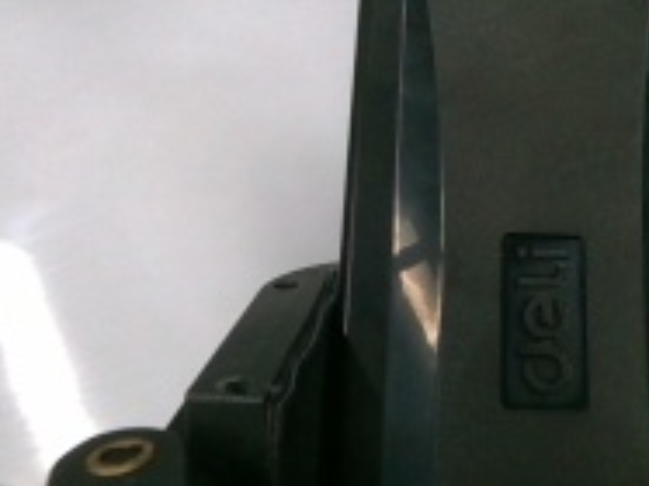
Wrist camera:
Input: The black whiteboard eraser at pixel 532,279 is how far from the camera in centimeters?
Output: 7.6 cm
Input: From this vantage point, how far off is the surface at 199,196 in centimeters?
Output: 18.1 cm
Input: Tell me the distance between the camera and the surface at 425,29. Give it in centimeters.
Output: 8.7 cm
